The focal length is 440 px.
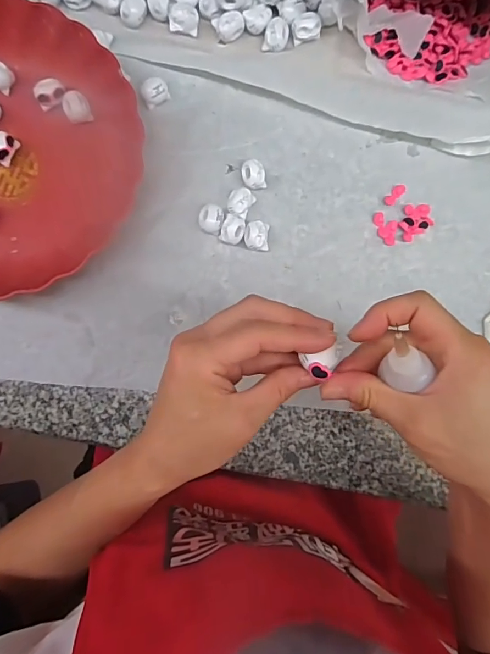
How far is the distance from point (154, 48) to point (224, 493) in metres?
0.408

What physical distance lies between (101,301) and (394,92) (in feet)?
1.070

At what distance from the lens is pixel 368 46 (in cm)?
39.4

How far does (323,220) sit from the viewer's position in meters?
0.413

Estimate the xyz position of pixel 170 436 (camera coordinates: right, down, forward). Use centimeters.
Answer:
(-4.0, 5.9, 23.7)

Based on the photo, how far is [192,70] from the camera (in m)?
0.405

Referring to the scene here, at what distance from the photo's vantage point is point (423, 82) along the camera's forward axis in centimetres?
39.9

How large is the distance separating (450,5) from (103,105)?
323 mm

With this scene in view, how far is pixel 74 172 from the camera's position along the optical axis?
39.8 centimetres

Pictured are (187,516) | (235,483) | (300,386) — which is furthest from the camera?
(235,483)

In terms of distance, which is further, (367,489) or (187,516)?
(367,489)

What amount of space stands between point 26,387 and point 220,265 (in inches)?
8.00

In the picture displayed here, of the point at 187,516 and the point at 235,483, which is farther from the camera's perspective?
the point at 235,483

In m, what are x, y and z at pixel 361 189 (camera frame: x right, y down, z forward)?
(0.111, -0.130, 0.415)

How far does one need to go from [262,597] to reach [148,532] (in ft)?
0.381

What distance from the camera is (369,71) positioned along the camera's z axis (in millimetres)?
397

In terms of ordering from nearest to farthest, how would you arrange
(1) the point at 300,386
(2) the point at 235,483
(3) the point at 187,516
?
(1) the point at 300,386, (3) the point at 187,516, (2) the point at 235,483

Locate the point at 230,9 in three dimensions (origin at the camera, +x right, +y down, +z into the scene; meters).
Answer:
(-0.013, -0.274, 0.378)

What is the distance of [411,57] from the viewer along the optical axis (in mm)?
392

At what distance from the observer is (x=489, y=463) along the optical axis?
0.724 ft

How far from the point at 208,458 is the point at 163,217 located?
0.238m

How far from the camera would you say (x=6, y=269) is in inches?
15.38

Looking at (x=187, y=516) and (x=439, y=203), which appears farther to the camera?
(x=439, y=203)
